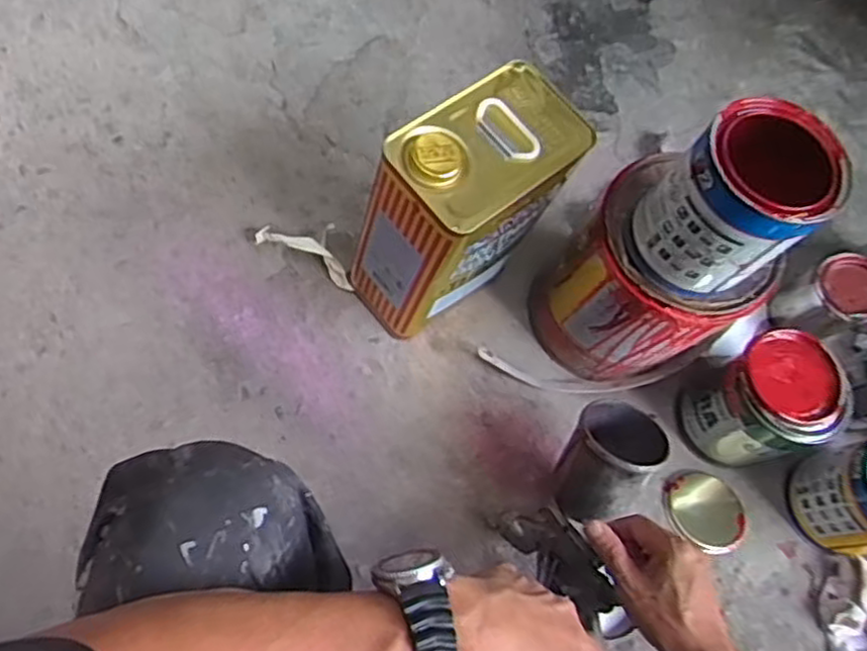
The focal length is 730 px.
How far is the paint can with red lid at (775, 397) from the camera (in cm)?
75.2
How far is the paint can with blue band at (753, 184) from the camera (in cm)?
57.6
